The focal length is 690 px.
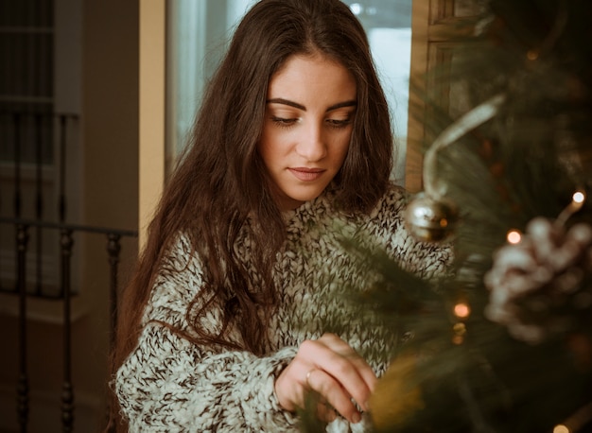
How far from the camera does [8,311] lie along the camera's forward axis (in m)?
3.97

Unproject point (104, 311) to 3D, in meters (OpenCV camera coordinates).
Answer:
(-1.11, 0.55, 3.98)

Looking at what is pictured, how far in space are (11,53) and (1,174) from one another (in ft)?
2.62

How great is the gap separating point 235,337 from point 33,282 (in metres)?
3.57

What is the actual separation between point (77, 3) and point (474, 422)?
13.1ft

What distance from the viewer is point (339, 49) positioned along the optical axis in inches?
45.1

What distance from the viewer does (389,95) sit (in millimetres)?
1508

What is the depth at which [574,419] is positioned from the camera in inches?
12.0

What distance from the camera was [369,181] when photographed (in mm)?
1324

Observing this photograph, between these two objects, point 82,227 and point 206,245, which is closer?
point 206,245

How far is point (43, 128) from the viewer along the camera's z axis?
4410 mm

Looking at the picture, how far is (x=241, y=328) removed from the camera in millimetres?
1106

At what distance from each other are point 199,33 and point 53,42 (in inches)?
101

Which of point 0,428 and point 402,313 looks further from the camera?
point 0,428

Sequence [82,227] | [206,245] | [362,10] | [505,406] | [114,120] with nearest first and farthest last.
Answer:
[505,406] < [206,245] < [362,10] < [82,227] < [114,120]

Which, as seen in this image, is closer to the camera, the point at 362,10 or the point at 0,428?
the point at 362,10

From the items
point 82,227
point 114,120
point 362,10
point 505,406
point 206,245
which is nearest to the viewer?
point 505,406

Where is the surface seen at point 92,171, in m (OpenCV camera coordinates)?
(-1.16, -0.26, 3.92)

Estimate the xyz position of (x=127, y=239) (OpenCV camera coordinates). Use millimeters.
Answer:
(-924, 127, 3775)

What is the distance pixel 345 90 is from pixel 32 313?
3.45 metres

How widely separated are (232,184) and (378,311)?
88 centimetres

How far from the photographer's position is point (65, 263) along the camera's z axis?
2.39 meters

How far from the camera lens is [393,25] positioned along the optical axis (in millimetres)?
1753
